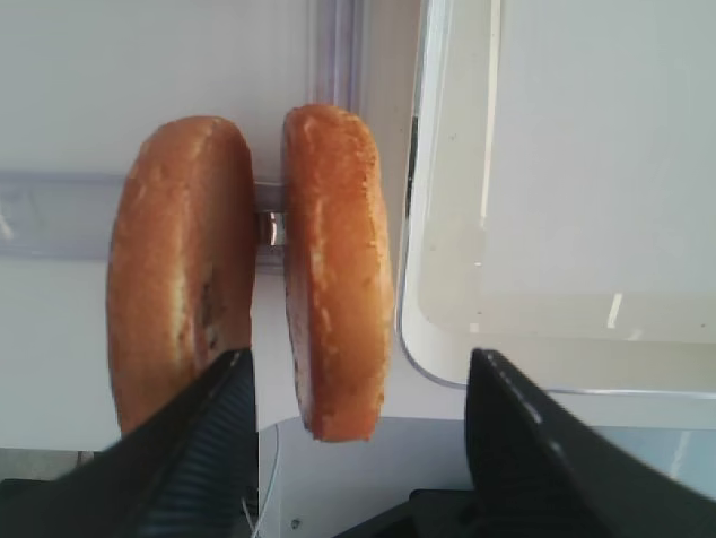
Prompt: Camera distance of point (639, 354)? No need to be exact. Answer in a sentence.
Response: Point (639, 354) sits about 23cm away.

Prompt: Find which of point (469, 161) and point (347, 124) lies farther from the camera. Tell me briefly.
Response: point (469, 161)

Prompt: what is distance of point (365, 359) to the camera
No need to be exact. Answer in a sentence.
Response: The depth is 12cm.

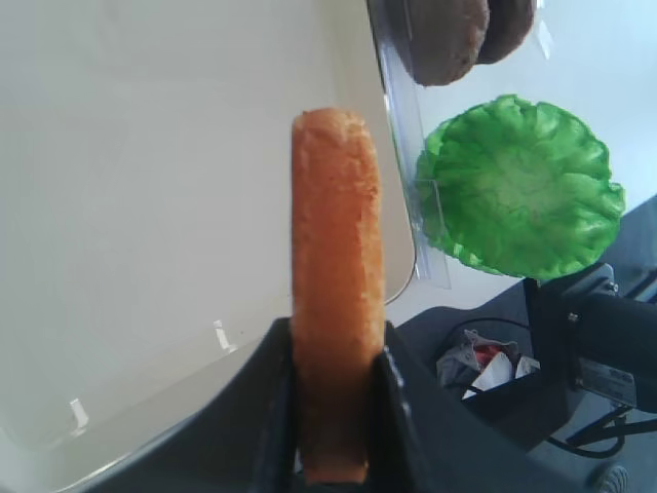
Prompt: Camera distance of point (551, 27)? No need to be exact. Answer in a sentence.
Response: Point (551, 27) sits about 42cm away.

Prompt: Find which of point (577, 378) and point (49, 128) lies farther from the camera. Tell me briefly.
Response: point (577, 378)

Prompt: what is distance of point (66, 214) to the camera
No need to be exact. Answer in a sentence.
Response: The depth is 24cm.

